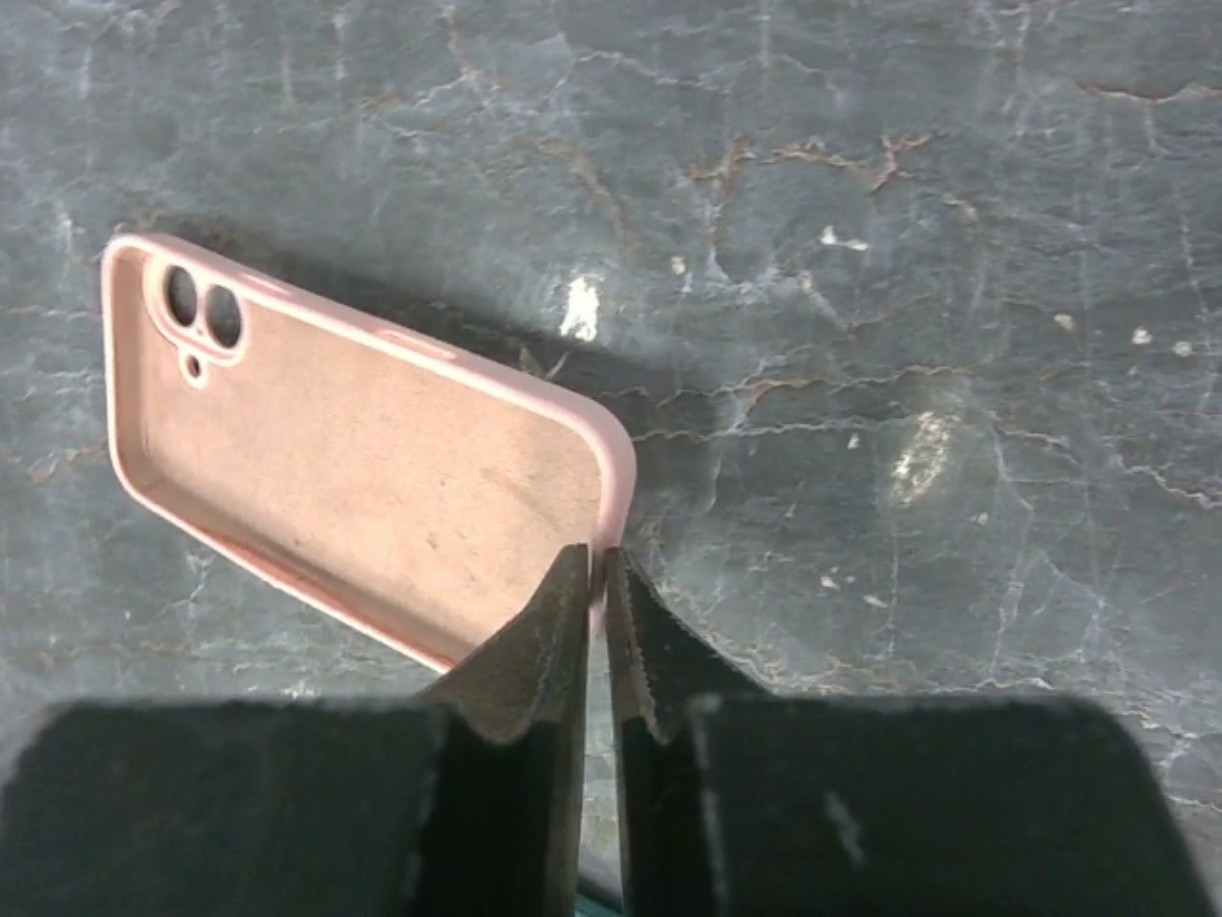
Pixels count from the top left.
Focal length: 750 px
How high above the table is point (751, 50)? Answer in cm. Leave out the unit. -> 0.0
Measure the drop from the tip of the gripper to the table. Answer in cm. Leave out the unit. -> 3.2
